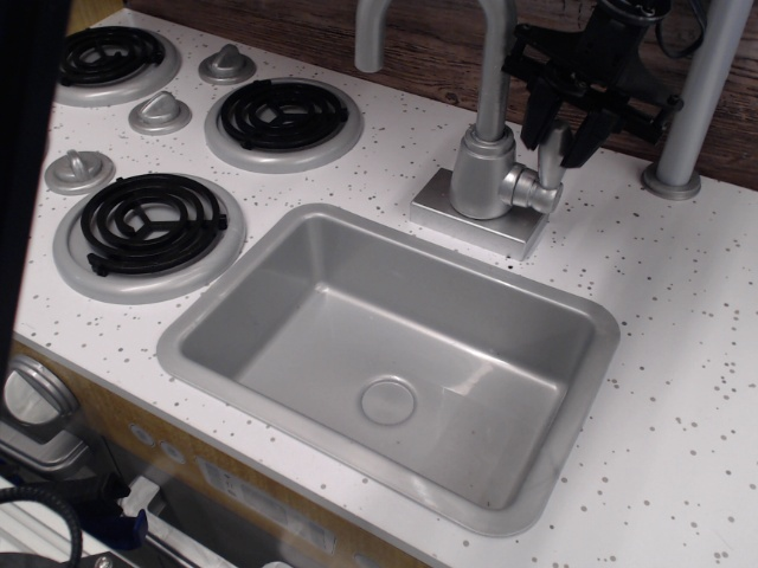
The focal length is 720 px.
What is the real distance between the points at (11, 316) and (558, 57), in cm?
33.6
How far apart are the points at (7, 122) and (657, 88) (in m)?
0.36
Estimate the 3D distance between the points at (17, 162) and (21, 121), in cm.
0.8
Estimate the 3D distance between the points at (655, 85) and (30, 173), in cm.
35.7
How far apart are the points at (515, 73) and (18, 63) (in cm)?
34.7
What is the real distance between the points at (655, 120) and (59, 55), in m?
0.35
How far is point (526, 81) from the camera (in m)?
0.43
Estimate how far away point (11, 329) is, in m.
0.16
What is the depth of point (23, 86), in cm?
13.2
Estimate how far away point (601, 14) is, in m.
0.38
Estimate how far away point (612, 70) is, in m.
0.39
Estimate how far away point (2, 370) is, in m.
0.16
